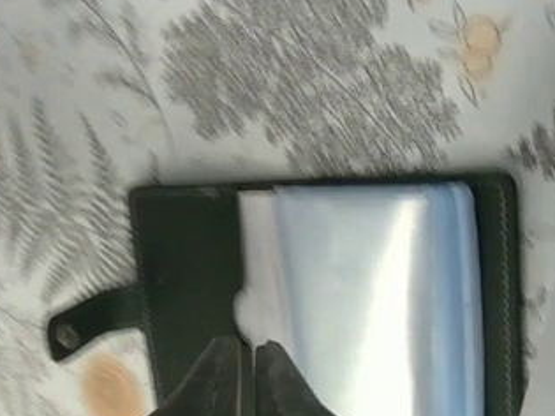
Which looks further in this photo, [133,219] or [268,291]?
[133,219]

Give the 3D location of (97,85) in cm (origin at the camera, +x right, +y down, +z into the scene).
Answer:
(-7.5, -5.1, 32.0)

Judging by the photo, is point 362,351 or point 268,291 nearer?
point 362,351

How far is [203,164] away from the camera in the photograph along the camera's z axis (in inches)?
11.64

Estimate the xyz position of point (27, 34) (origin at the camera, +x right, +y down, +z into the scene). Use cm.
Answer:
(-11.1, -7.6, 33.9)

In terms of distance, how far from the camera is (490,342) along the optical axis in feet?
0.767

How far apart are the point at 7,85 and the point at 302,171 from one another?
16.2cm

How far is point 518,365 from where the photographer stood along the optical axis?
23.3 centimetres

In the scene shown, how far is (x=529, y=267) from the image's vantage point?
9.13 inches

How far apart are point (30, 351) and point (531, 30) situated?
0.913 ft

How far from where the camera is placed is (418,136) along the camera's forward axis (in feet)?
0.806

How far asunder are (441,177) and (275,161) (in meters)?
0.063

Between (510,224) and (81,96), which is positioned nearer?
(510,224)

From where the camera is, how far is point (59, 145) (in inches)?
13.36

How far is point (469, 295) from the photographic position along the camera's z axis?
0.233 metres

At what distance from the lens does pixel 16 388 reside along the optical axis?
39.0 cm

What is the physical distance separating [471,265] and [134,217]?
0.142 meters

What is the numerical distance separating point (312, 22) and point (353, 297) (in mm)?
93

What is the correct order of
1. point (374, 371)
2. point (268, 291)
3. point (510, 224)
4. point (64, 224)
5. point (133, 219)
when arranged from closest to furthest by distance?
1. point (510, 224)
2. point (374, 371)
3. point (268, 291)
4. point (133, 219)
5. point (64, 224)

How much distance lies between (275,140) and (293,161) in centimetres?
1.0

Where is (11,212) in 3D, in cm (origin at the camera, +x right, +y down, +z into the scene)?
(-12.9, 0.2, 36.6)

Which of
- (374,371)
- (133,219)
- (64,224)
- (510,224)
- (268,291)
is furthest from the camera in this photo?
(64,224)

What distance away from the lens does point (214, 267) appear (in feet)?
0.957
